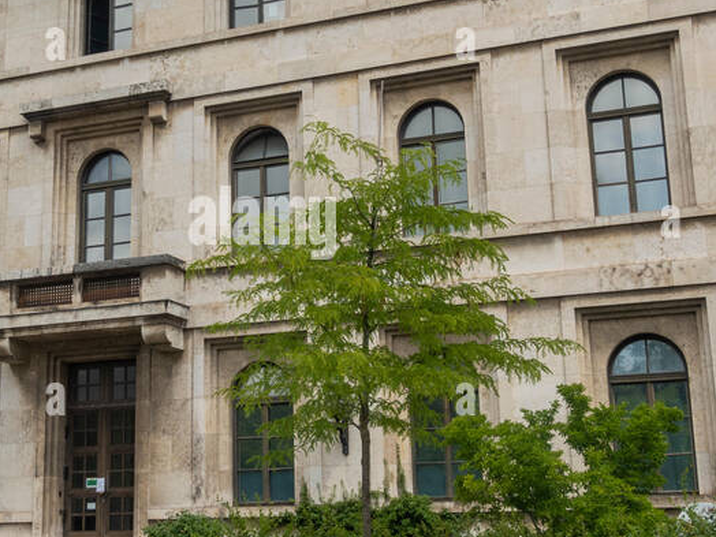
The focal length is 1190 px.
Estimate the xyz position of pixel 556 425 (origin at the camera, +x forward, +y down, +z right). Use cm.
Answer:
(1830, 238, 299)

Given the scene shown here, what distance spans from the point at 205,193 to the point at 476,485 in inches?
459

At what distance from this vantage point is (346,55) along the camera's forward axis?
1014 inches

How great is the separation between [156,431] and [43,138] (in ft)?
24.9

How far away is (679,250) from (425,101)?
6.21 m

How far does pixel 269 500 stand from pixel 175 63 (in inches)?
399

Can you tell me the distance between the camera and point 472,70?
81.8ft

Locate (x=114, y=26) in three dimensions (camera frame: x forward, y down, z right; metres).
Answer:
(28.51, -5.85, -5.91)

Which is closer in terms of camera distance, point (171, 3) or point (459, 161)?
point (459, 161)

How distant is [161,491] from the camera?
81.7ft

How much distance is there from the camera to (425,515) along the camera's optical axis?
20879 mm

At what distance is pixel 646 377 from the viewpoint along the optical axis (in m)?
22.8

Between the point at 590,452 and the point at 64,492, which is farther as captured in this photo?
the point at 64,492

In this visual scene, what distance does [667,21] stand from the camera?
78.0 feet

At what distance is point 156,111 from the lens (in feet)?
87.1

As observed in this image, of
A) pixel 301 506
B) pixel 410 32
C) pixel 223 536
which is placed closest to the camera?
pixel 223 536

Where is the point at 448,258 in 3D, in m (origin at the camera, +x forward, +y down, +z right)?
(15.70, -0.12, 1.17)

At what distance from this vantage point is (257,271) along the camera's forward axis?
1566cm

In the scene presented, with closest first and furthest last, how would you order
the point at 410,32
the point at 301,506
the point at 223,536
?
the point at 223,536 → the point at 301,506 → the point at 410,32

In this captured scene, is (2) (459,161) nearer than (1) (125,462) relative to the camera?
Yes

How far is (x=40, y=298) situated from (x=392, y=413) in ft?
40.1

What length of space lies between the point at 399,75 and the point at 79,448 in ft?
35.5

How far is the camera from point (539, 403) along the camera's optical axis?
2273 centimetres
